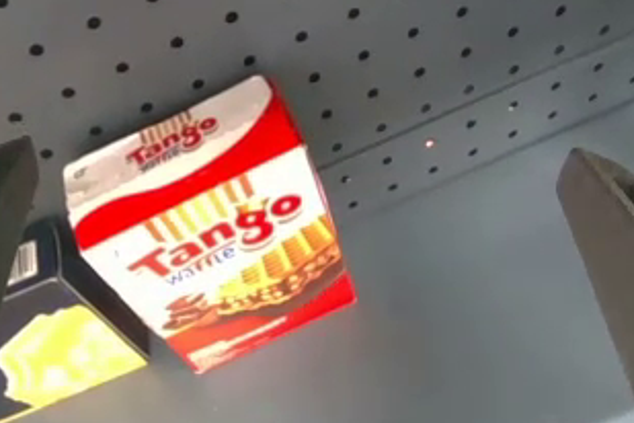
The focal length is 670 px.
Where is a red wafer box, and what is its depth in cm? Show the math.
Position in the image: (195, 200)
Opposite edges: (108, 281), (318, 182)
Span in pixels = √((318 - 108)² + (281 - 182)²) = 232 px
True span ≈ 9.8 cm
Distance from the camera = focal length · true span / span in pixels = 670 · 9.8 / 232 = 28.3 cm
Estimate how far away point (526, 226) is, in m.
0.366
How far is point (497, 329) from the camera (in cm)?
33.8
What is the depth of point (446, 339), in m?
0.343
